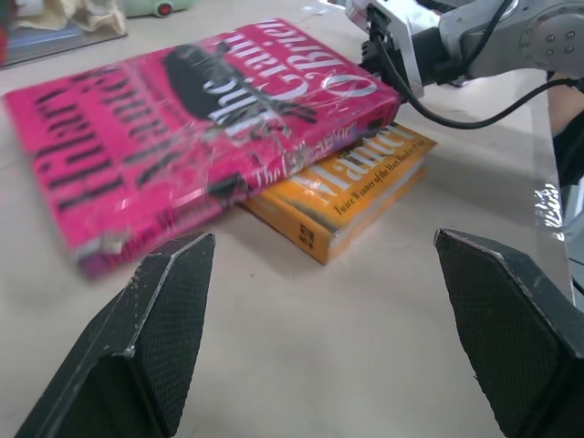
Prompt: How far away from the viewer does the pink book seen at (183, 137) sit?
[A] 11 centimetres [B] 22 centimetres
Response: [B]

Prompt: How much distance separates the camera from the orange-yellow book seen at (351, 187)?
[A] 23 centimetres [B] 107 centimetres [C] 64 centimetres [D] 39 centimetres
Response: [A]

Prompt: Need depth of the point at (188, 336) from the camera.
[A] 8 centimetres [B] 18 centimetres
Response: [A]

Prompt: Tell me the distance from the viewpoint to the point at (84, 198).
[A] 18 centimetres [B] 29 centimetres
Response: [A]

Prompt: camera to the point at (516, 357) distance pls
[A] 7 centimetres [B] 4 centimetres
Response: [A]

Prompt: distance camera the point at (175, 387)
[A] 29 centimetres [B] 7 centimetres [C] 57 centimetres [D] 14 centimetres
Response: [B]

